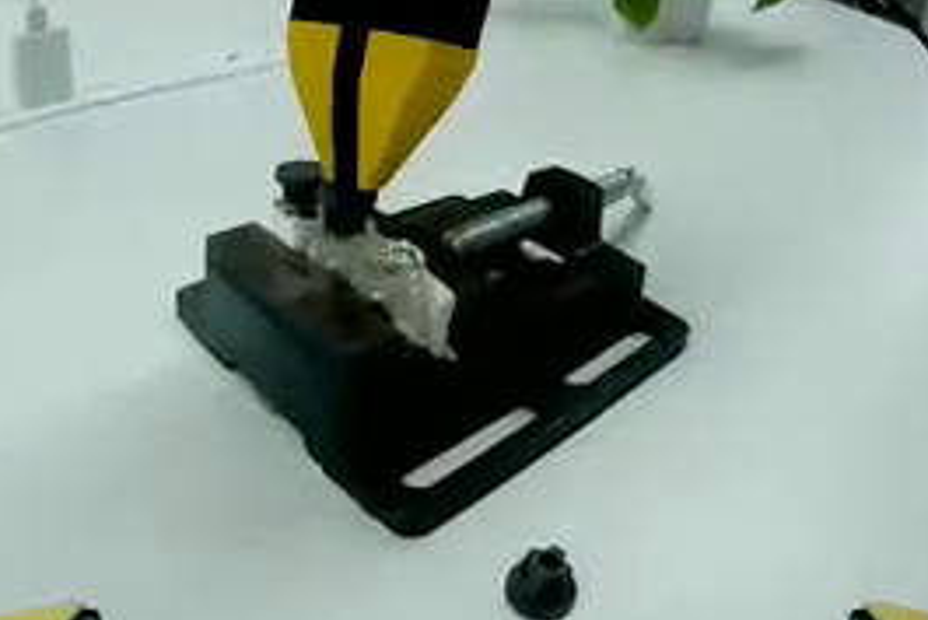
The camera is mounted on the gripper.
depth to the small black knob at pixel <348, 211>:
209 mm.
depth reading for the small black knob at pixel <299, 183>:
222 mm.
